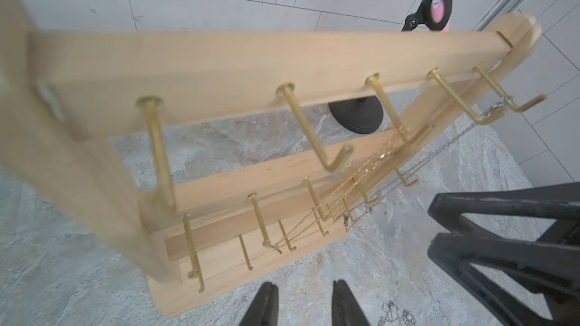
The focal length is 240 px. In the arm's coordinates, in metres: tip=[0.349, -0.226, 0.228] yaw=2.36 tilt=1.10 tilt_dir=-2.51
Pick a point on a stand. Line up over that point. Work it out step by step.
Stand: at (268, 60)
Going straight down, the gripper lands at: (244, 315)
Error right in the image ≈ -0.029 m (measured in the arm's xy plane; from this camera angle, the point appears right of the landing spot)
Error up in the image ≈ 0.049 m
Image right, in the arm's axes = (cos(yaw), sin(yaw)) = (cos(2.36), sin(2.36)) = (-0.710, 0.704)
Image up, in the arm's axes = (-sin(yaw), cos(yaw)) = (-0.704, -0.710)
Move = error right × image right + error up × image up = -0.029 × (-0.710, 0.704) + 0.049 × (-0.704, -0.710) = (-0.014, -0.055) m
Goal = tip + move = (0.349, -0.226) + (-0.014, -0.055) = (0.335, -0.281) m
Distance to move = √((-0.014)² + (-0.055)²) = 0.057 m
Lined up before moving (within 0.02 m)? 0.057 ≥ 0.02, so no
